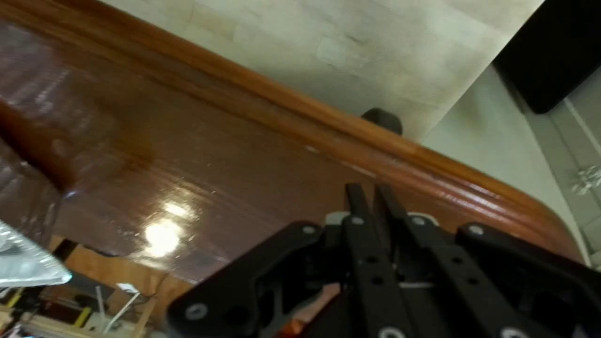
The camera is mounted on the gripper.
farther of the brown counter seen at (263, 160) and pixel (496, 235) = The brown counter seen at (263, 160)
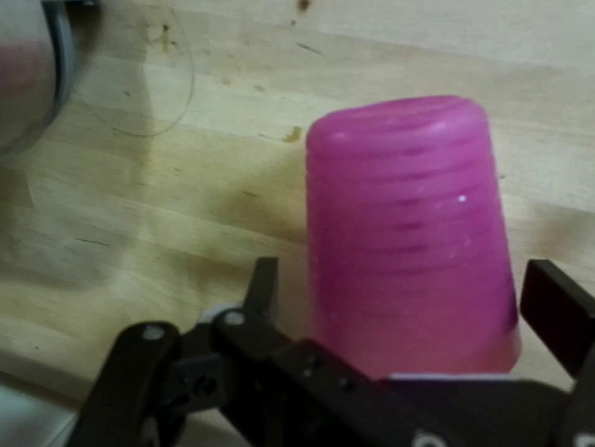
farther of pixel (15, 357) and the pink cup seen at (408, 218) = Pixel (15, 357)
